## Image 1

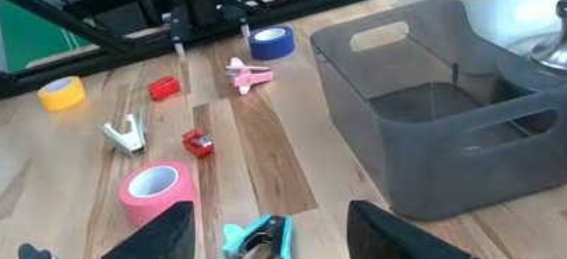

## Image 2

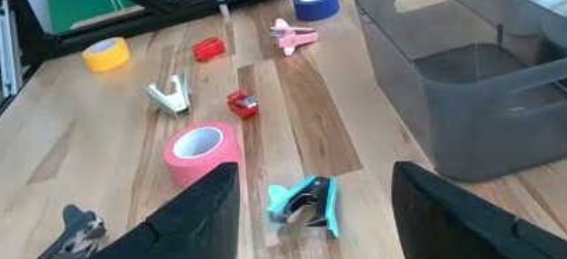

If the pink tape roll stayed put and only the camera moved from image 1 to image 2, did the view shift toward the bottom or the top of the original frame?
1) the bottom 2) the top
1

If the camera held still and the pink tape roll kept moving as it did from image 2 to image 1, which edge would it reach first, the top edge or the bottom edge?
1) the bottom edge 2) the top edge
1

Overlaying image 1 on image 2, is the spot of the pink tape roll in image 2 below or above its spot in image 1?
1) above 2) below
1

